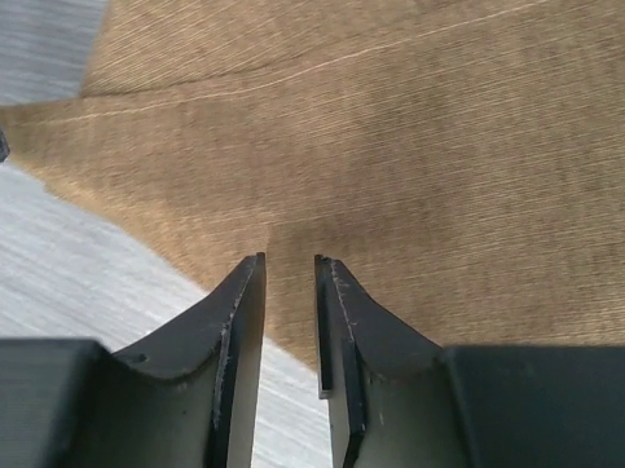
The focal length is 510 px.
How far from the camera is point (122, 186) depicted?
0.18 meters

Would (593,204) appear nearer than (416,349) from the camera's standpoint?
No

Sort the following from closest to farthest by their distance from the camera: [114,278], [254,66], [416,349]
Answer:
[416,349]
[254,66]
[114,278]

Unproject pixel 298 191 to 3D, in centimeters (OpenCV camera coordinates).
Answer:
(-0.5, -1.4, 17.0)

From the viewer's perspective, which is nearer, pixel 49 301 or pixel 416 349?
pixel 416 349

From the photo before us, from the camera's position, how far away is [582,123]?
5.78 inches

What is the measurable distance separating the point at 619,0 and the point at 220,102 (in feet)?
0.40

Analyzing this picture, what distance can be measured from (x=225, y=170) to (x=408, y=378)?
13.9 centimetres

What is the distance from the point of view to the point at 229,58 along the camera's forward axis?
0.17m

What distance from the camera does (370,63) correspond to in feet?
0.53

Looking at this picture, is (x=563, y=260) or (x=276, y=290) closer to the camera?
(x=563, y=260)

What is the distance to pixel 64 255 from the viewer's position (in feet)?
0.79

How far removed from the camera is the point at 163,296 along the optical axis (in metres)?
0.22

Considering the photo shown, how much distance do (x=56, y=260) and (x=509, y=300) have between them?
0.669 ft

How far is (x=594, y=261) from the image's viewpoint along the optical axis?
0.15 m

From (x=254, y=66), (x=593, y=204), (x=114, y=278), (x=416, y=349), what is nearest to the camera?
(x=416, y=349)

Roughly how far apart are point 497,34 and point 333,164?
6.4 cm

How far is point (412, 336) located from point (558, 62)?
10.4 cm

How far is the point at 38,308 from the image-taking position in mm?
254

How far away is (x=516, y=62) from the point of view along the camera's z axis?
0.15m

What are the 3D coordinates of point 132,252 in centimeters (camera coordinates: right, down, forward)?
(-8.0, 0.8, 22.4)

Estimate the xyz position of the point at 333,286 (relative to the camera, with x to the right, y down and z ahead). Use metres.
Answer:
(0.005, 0.012, 0.119)

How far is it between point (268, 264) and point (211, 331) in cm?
8.6
